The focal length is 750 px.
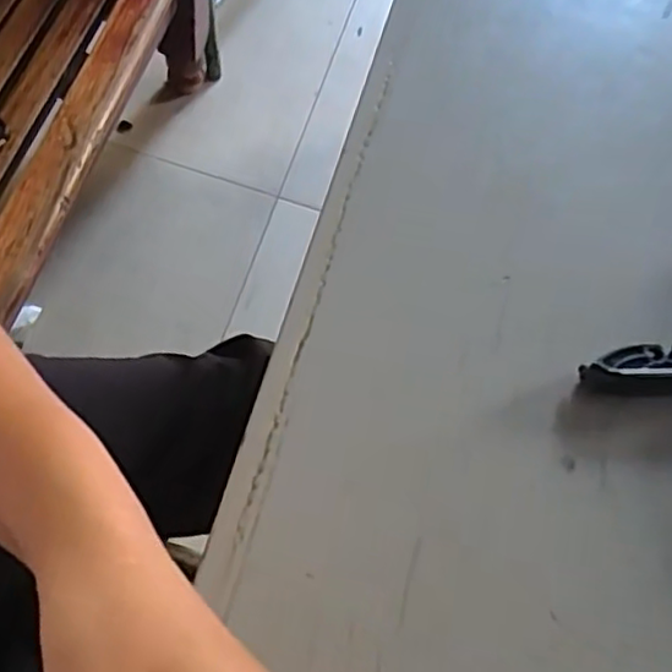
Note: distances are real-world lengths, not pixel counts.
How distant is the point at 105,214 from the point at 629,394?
2.559 feet

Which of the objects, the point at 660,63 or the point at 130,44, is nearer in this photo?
the point at 660,63

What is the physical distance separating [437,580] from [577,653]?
58 mm

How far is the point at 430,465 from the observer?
32.9cm

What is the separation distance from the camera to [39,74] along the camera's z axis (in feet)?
2.267

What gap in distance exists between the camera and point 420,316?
1.179 ft

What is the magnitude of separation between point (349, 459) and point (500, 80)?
0.797 feet

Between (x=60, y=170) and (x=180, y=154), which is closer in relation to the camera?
(x=60, y=170)

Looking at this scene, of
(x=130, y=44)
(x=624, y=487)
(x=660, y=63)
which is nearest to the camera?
(x=624, y=487)

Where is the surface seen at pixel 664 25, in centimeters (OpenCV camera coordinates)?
(20.1, -19.3, 46.0)

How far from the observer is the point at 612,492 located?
1.122 ft

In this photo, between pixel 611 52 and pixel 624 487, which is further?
pixel 611 52

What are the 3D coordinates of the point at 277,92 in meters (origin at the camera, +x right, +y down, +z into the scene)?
(-0.090, -0.376, 1.106)

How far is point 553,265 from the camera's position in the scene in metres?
0.387

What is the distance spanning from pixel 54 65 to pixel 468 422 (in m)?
0.575

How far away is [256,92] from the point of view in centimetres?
110.4

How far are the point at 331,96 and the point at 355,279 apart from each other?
81.5cm

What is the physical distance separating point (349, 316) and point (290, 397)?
0.049 metres

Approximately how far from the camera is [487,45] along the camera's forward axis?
43.6cm

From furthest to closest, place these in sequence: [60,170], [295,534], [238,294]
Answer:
1. [238,294]
2. [60,170]
3. [295,534]

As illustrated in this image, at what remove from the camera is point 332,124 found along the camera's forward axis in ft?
3.564

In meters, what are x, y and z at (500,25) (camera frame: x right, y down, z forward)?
(0.099, -0.189, 0.442)

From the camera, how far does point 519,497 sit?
1.091 feet
